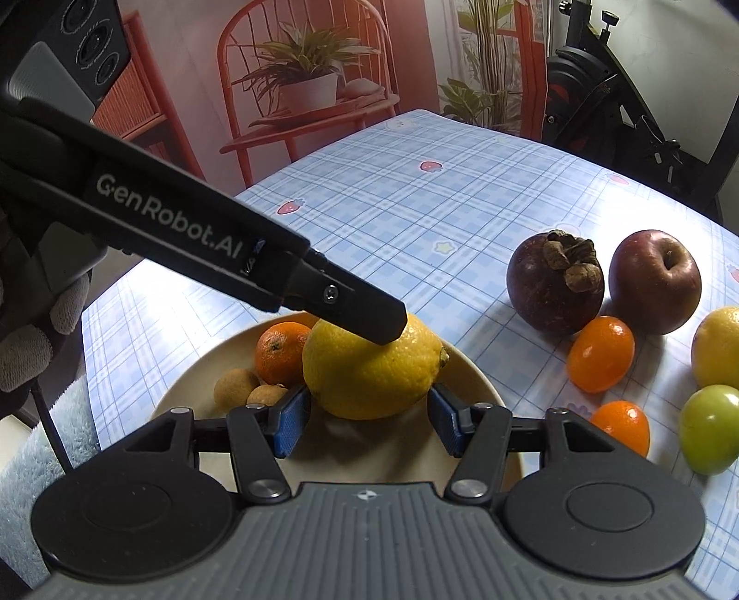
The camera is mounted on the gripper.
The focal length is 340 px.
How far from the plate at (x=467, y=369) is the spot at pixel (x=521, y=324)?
3.1 in

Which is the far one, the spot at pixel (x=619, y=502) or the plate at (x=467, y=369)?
the plate at (x=467, y=369)

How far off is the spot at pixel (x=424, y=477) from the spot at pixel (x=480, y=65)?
39.2 in

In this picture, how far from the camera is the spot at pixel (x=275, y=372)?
6.8 in

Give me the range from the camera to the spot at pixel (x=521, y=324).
7.8 in

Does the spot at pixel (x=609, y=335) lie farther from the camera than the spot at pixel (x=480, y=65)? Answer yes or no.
no

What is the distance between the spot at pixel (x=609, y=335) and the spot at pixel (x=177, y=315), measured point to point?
12.4 in

